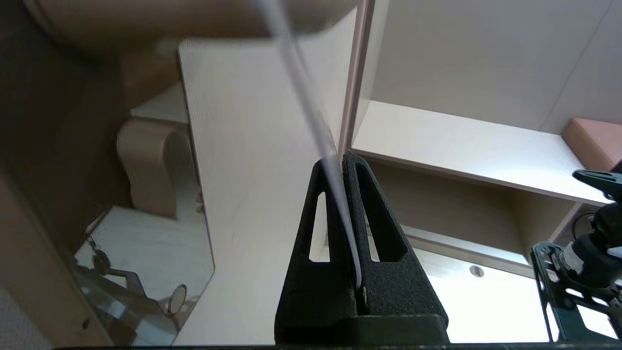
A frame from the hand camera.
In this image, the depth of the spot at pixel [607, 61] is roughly 114.6 centimeters.
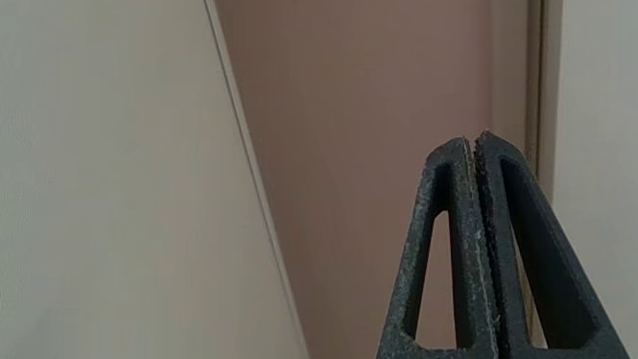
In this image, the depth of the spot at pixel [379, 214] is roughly 75.3 centimeters.
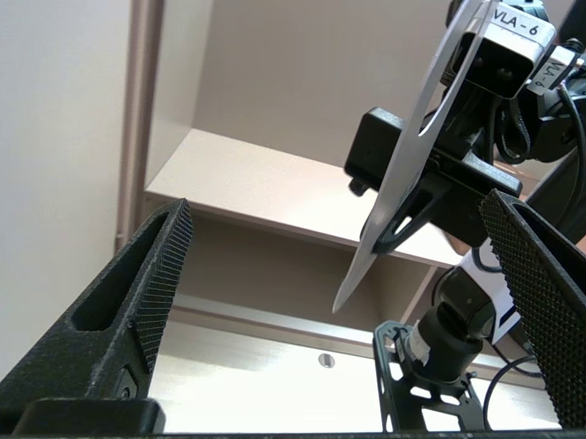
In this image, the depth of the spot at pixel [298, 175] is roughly 125.6 centimeters.
